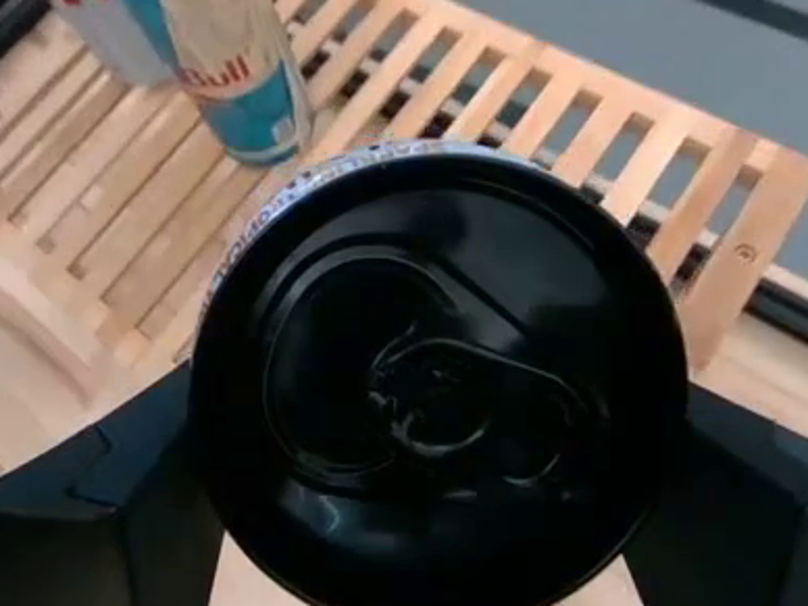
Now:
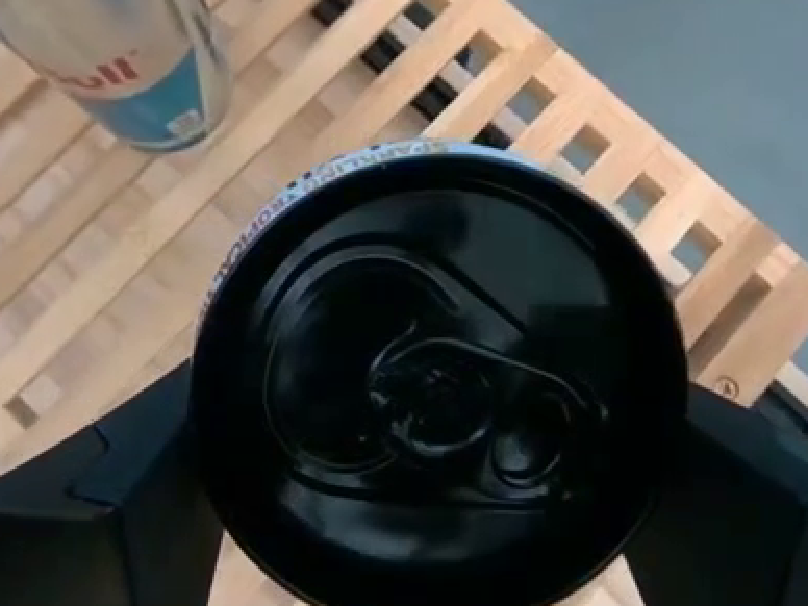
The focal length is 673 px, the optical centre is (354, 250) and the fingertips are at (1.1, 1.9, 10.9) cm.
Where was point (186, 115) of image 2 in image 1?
[283, 121]
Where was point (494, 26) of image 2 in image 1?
[497, 41]
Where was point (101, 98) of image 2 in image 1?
[227, 98]
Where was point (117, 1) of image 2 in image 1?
[237, 6]
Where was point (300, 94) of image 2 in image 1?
[366, 108]
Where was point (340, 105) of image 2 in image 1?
[395, 114]
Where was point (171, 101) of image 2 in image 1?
[273, 103]
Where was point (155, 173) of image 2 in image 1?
[265, 185]
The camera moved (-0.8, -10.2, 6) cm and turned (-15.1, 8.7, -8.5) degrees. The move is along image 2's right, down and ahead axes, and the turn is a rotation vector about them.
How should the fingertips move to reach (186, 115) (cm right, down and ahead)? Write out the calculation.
In image 1: (283, 121)
Lens distortion: small
Without the rotation = (283, 121) rotated by (15.1, -8.7, 8.5) degrees = (202, -103)
Parallax in y = -103 - 115 = -218 px
Pixels from centre = -103 - 250 = -353 px
Depth = (focal length × move down - pixels from centre × move ahead) / parallax = (673 × (-10.2) - (-353) × 6) / (-218) = (-6864.6 - (-2118)) / (-218) = -4746.6 / (-218) = 21.8 cm
Right of the camera = (x - centre x) × depth / focal length = (186 - 354) × 21.8 / 673 = -5.4 cm
Down from the camera = (y - centre y) × depth / focal length = (115 - 250) × 21.8 / 673 = -4.4 cm
Offset = (right, down, depth) - fingertips = (-5.4, -4.4, 21.8) - (1.1, 1.9, 10.9) = (-6.5, -6.3, 10.9) cm
Would closing now pinch that exact spot? no
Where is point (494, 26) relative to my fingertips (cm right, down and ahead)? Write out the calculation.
In image 1: (497, 41)
Lens distortion: small
Without the rotation = (497, 41) rotated by (15.1, -8.7, 8.5) degrees = (449, -148)
Parallax in y = -148 - 26 = -174 px
Pixels from centre = -148 - 250 = -398 px
Depth = (focal length × move down - pixels from centre × move ahead) / parallax = (673 × (-10.2) - (-398) × 6) / (-174) = (-6864.6 - (-2388)) / (-174) = -4476.6 / (-174) = 25.7 cm
Right of the camera = (x - centre x) × depth / focal length = (494 - 354) × 25.7 / 673 = 5.3 cm
Down from the camera = (y - centre y) × depth / focal length = (26 - 250) × 25.7 / 673 = -8.6 cm
Offset = (right, down, depth) - fingertips = (5.3, -8.6, 25.7) - (1.1, 1.9, 10.9) = (4.2, -10.5, 14.8) cm
Would closing now pinch that exact spot? no
